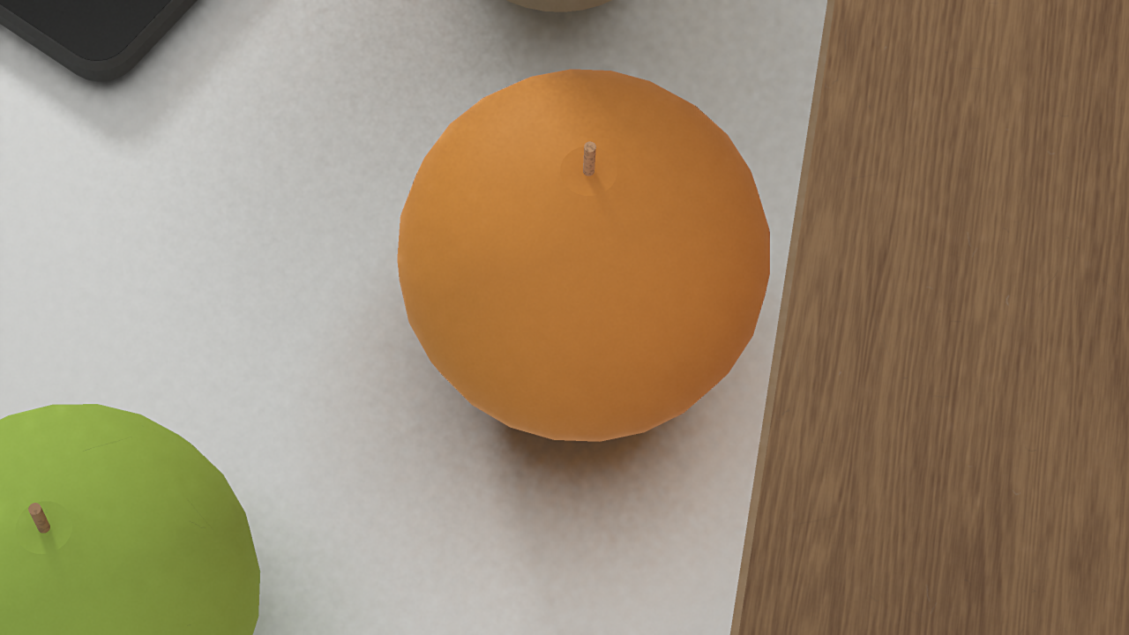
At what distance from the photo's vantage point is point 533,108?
0.52 m

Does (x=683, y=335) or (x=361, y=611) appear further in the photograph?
(x=361, y=611)

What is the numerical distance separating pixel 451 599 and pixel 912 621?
2.812 ft

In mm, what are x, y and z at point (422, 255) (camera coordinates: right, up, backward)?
(-31, 14, -519)

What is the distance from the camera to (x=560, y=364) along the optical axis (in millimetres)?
508

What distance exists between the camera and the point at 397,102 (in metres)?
0.60

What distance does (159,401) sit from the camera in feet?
1.86

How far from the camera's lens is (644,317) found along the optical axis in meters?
0.51

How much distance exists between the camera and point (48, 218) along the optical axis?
58.7 cm

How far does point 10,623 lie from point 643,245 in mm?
150

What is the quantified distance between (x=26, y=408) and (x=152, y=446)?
3.24 inches

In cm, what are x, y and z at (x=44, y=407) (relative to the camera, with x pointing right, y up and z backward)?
(-11.0, -1.9, -50.5)

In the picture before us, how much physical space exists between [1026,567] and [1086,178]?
0.27 m

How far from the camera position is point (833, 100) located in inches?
59.70

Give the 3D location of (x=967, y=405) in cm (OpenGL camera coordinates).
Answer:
(24.0, -5.2, -142.6)

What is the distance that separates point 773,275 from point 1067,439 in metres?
0.87

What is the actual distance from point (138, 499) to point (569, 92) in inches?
5.06

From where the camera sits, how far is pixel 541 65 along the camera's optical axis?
1.998 feet

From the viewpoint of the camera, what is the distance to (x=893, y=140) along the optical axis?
4.936 feet

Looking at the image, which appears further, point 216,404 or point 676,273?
point 216,404

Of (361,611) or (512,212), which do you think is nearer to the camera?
(512,212)
